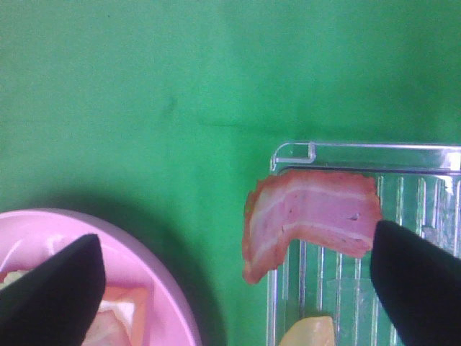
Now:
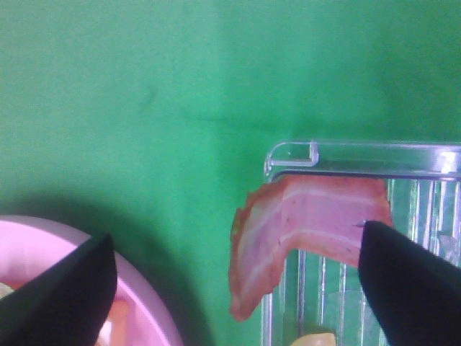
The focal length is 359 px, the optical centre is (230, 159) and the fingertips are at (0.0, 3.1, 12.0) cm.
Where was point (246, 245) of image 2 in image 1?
[256, 223]
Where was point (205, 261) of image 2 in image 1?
[217, 251]
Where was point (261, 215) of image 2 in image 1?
[268, 201]
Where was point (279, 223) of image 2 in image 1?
[283, 212]
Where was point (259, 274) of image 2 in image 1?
[266, 250]
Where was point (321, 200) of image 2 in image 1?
[320, 196]
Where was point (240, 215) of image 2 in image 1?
[252, 197]
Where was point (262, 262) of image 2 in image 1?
[269, 241]
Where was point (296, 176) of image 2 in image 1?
[298, 172]
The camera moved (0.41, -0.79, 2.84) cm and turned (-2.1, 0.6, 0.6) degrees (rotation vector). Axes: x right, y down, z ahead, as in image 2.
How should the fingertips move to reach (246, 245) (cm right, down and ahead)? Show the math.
In image 1: (256, 223)
Lens distortion: small
Without the rotation = (256, 223) rotated by (2.1, -0.6, -0.6) degrees = (253, 209)
Disparity in y = 209 - 245 = -36 px
Pixels from centre = 209 - 159 = 50 px
Depth = (focal length · move down - pixels from centre · move ahead) / disparity = (359 · (-0.79) - 50 · 2.84) / (-36) = (-283.61 - 142) / (-36) = -425.61 / (-36) = 11.8 cm
Right of the camera = (x - centre x) · depth / focal length = (246 - 230) · 11.8 / 359 = 0.5 cm
Down from the camera = (y - centre y) · depth / focal length = (245 - 159) · 11.8 / 359 = 2.8 cm
Offset = (right, down, depth) - fingertips = (0.5, 2.8, 11.8) - (0.0, 3.1, 12.0) = (0.5, -0.3, -0.2) cm
Between the fingers? yes
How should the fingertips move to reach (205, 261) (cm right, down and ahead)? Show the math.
In image 1: (217, 251)
Lens distortion: small
Without the rotation = (217, 251) rotated by (2.1, -0.6, -0.6) degrees = (214, 237)
Disparity in y = 237 - 261 = -24 px
Pixels from centre = 237 - 159 = 78 px
Depth = (focal length · move down - pixels from centre · move ahead) / disparity = (359 · (-0.79) - 78 · 2.84) / (-24) = (-283.61 - 221.52) / (-24) = -505.13 / (-24) = 21.0 cm
Right of the camera = (x - centre x) · depth / focal length = (205 - 230) · 21.0 / 359 = -1.5 cm
Down from the camera = (y - centre y) · depth / focal length = (261 - 159) · 21.0 / 359 = 6.0 cm
Offset = (right, down, depth) - fingertips = (-1.5, 6.0, 21.0) - (0.0, 3.1, 12.0) = (-1.5, 2.9, 9.0) cm
Between the fingers? no
